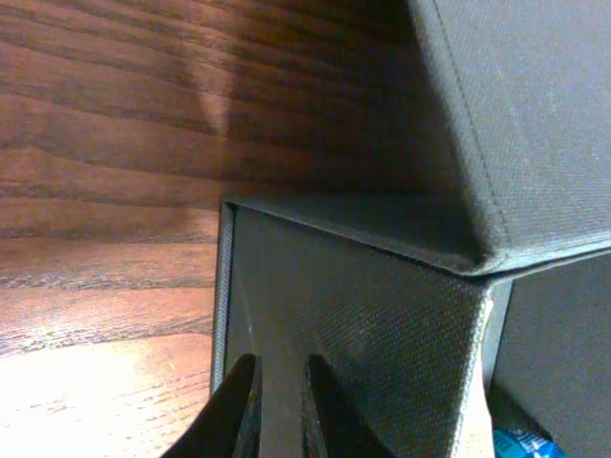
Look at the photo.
How far is the surface at 254,137 from me, looking through this camera? Answer in mm. A rough figure will do. Format: JSON Answer: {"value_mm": 127}
how far apart the surface at 254,137 and the surface at 401,106
Answer in mm. A rough figure will do. Format: JSON Answer: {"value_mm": 70}
Guess how far the surface at 253,176 is from the lens. Answer in mm. A rough figure will do. Format: JSON Answer: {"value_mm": 130}
From the camera, how far is the surface at 167,84? Answer in mm. A rough figure will do. Format: JSON Answer: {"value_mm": 107}
what is distance of the surface at 401,106 to the camera
Answer in mm. A rough figure will do. Format: JSON Answer: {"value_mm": 167}
i need the depth for the surface at 513,42
Answer in mm. A rough figure will do. Format: JSON Answer: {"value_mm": 85}
distance camera the surface at 365,255
Answer in mm. A rough figure will do. Format: JSON Answer: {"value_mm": 81}
Judging from the image, how far is the surface at 601,146 from the surface at 167,84? Answer in mm. A rough figure will do. Format: JSON Answer: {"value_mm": 102}
